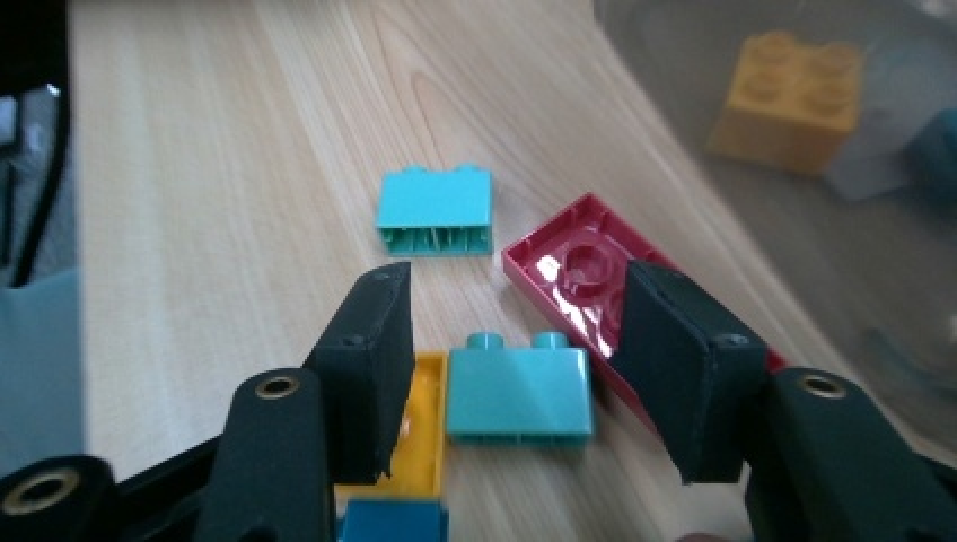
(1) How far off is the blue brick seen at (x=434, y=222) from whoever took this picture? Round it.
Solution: 5 inches
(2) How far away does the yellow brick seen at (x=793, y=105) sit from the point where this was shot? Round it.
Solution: 5 inches
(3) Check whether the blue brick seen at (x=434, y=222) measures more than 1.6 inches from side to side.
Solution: no
